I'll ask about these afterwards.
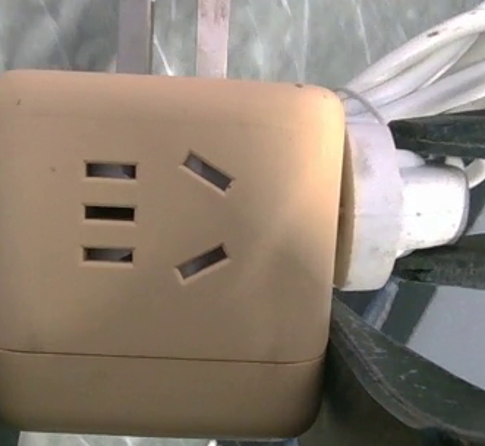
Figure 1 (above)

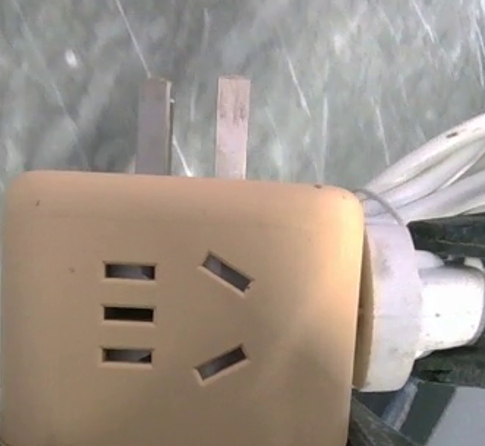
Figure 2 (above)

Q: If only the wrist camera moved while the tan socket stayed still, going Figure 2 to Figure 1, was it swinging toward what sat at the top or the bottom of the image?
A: the bottom
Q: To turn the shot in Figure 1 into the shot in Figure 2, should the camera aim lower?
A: no
